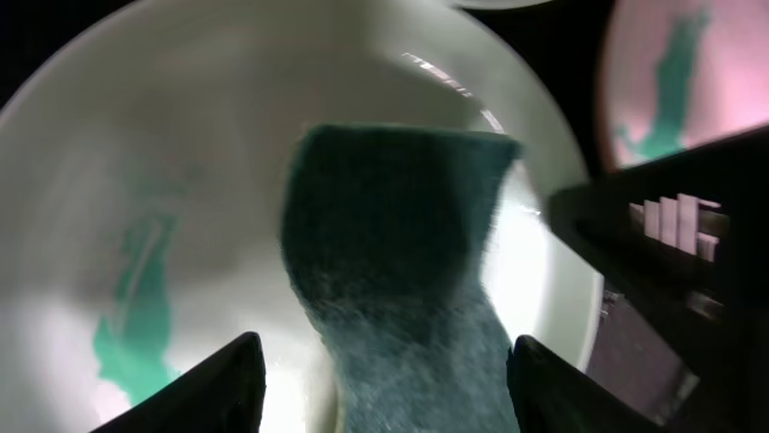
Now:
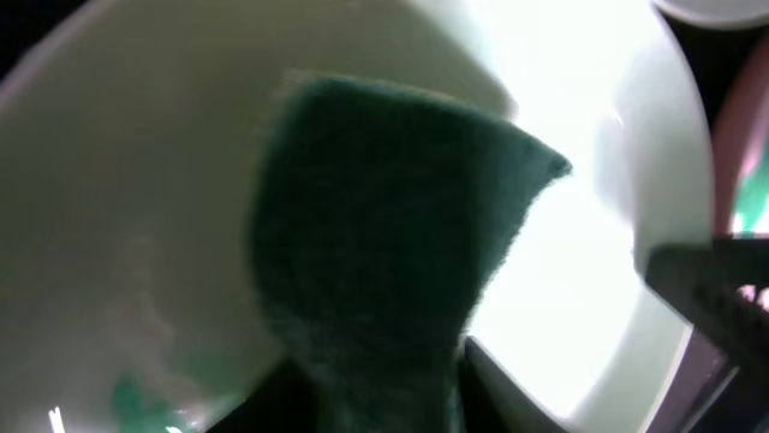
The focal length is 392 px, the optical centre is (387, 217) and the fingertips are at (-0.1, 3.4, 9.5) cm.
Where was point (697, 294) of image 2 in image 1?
[577, 226]
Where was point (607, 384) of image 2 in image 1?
[546, 320]
